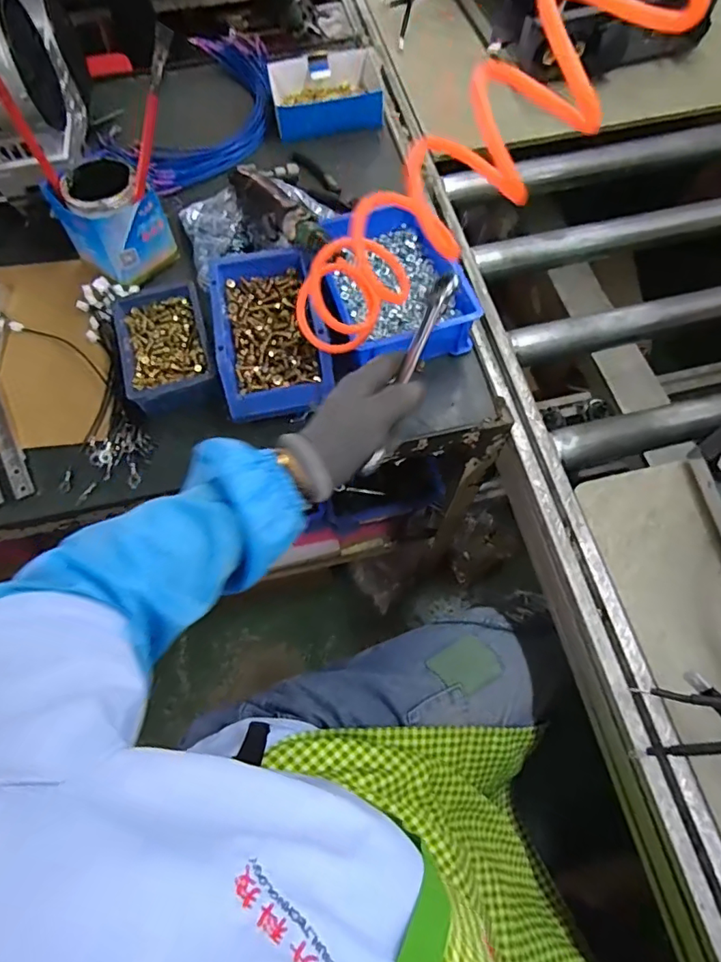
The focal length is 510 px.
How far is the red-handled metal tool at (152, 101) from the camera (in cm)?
52.3
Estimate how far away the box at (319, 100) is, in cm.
76.5
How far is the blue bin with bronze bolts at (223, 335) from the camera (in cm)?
56.4
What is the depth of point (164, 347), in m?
0.549
